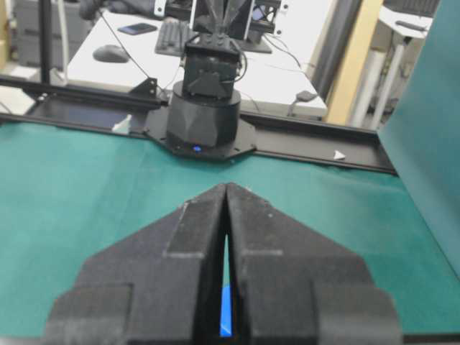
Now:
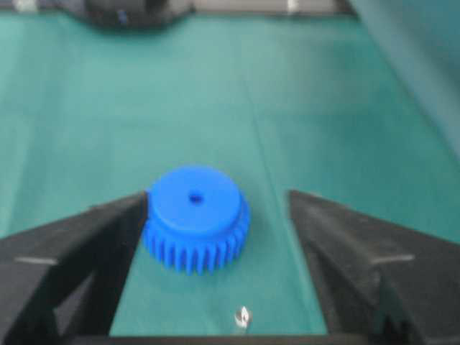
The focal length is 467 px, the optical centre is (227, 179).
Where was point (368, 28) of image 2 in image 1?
[404, 184]
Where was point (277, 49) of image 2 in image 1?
[323, 191]
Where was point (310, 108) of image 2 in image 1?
[349, 245]
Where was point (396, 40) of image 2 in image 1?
[428, 197]
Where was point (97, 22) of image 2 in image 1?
[175, 149]
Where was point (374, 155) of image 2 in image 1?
[404, 294]
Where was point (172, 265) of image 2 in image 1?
out of view
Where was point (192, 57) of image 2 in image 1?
[250, 187]
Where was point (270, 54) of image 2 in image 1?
[317, 195]
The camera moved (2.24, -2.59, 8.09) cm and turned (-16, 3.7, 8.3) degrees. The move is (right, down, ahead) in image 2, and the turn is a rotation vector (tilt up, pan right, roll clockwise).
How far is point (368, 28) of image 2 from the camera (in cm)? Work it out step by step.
In image 1: (404, 184)
Lens distortion: small
Without the rotation = (404, 184) rotated by (16, -3.7, -8.3) degrees = (366, 28)
Shift in x = 366 - 368 = -2 px, too small to triangulate
Depth by eye ~ 67.2 cm
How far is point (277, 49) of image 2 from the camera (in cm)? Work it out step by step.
In image 1: (323, 191)
Lens distortion: small
Without the rotation = (323, 191) rotated by (16, -3.7, -8.3) degrees = (286, 47)
Shift in x = 286 - 277 = 9 px, too small to triangulate
Depth by eye ~ 63.2 cm
